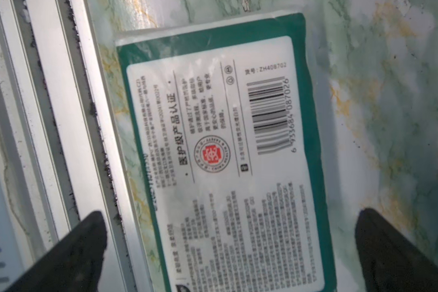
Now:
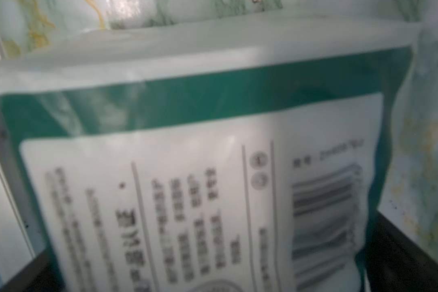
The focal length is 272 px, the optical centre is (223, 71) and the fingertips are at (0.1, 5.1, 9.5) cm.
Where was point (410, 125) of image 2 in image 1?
[355, 82]
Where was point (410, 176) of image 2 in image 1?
[364, 120]
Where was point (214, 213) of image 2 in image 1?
[210, 96]
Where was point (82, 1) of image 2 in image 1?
[146, 19]
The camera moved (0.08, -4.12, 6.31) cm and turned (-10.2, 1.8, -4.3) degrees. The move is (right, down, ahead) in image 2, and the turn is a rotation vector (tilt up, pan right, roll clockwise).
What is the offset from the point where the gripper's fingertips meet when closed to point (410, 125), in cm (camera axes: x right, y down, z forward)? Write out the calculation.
Same point in image 1: (355, 82)
Lens distortion: small
With the camera's turn undone = (355, 82) rotated by (10.2, -1.8, 4.3) degrees = (346, 43)
Parallax in y = 43 - 125 = -82 px
Pixels from centre = 43 - 71 = -28 px
Depth = (focal length * move down - pixels from centre * move ahead) / parallax = (272 * (-4.12) - (-28) * 6.31) / (-82) = (-1120.64 - (-176.68)) / (-82) = -943.96 / (-82) = 11.5 cm
Right of the camera: about 7.8 cm
Down from the camera: about 2.1 cm
From the fingertips = (right, down, depth) - fingertips = (7.8, 2.1, 11.5) - (0.1, 5.1, 9.5) = (7.7, -3.0, 2.0) cm
Between the fingers? no
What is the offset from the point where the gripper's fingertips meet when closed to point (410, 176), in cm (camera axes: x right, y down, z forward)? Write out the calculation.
Same point in image 1: (364, 120)
Lens distortion: small
With the camera's turn undone = (364, 120) rotated by (10.2, -1.8, 4.3) degrees = (349, 80)
Parallax in y = 80 - 176 = -96 px
Pixels from centre = 80 - 71 = 9 px
Depth = (focal length * move down - pixels from centre * move ahead) / parallax = (272 * (-4.12) - 9 * 6.31) / (-96) = (-1120.64 - 56.79) / (-96) = -1177.43 / (-96) = 12.3 cm
Right of the camera: about 8.4 cm
Down from the camera: about 4.4 cm
From the fingertips = (right, down, depth) - fingertips = (8.4, 4.4, 12.3) - (0.1, 5.1, 9.5) = (8.3, -0.7, 2.8) cm
Between the fingers? no
